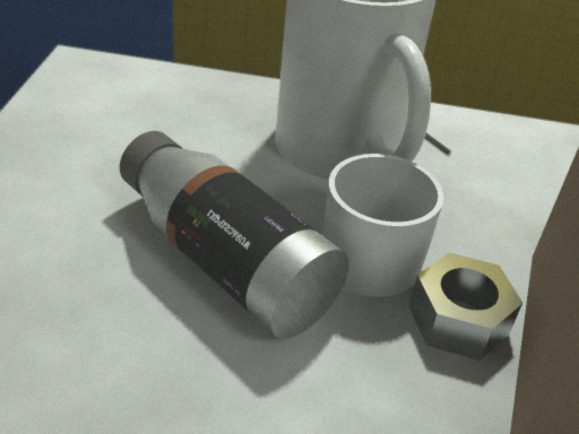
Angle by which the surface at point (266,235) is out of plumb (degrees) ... 72 deg
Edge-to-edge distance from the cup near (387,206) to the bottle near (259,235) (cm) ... 0.8 centimetres
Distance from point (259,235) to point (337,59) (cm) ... 10.4 centimetres
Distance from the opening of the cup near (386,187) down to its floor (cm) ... 3.8 centimetres
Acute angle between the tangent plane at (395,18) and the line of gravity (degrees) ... 0 deg
